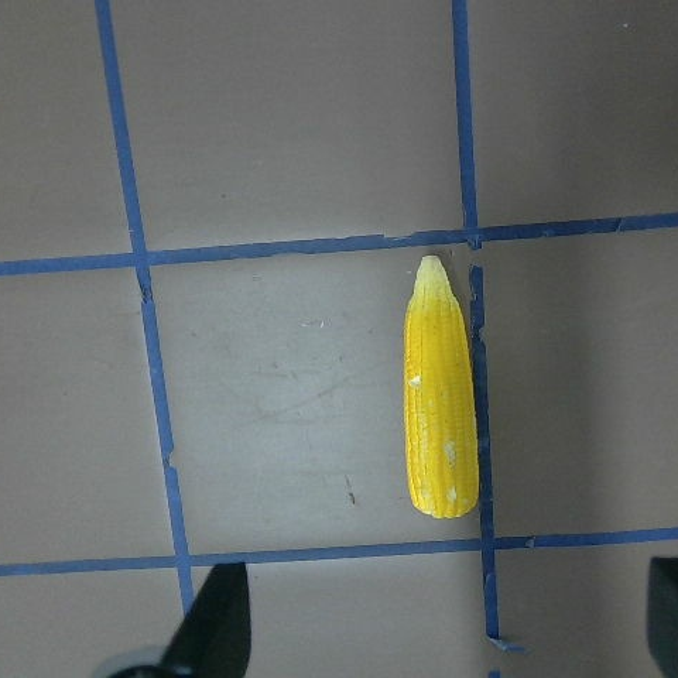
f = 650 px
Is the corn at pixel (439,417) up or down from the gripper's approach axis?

Move down.

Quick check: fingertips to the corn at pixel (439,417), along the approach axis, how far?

278 mm more.

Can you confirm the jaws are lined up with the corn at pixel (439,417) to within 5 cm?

yes

